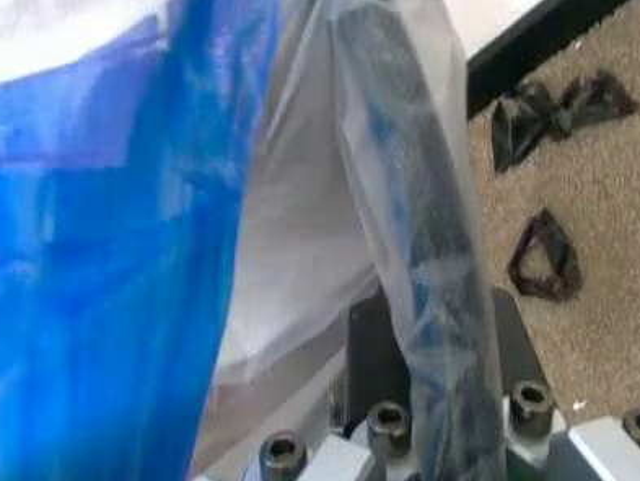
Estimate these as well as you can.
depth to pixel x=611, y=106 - 44.3cm
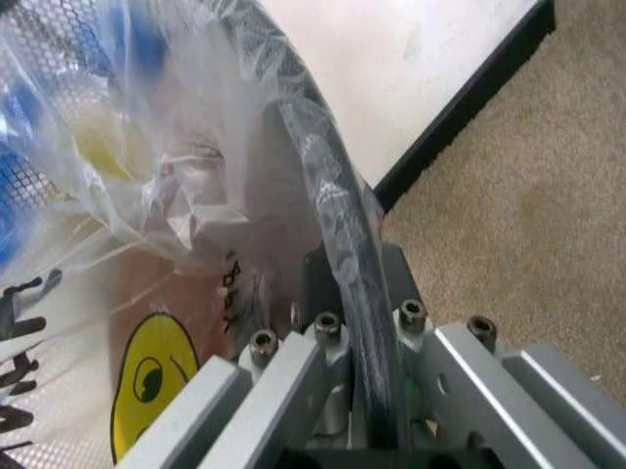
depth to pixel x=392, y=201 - 52.6cm
